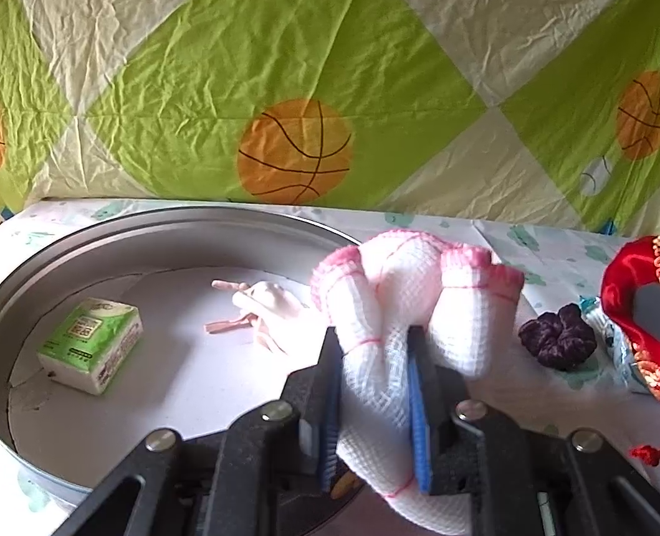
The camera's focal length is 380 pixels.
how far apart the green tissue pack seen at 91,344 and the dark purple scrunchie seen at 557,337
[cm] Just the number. 32.2
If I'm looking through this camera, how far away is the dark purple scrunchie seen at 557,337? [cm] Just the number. 24.9
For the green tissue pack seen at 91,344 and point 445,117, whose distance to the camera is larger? point 445,117
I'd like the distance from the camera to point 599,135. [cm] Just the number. 44.4
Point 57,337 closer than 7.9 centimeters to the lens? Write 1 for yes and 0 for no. 0
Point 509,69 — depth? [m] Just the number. 0.395
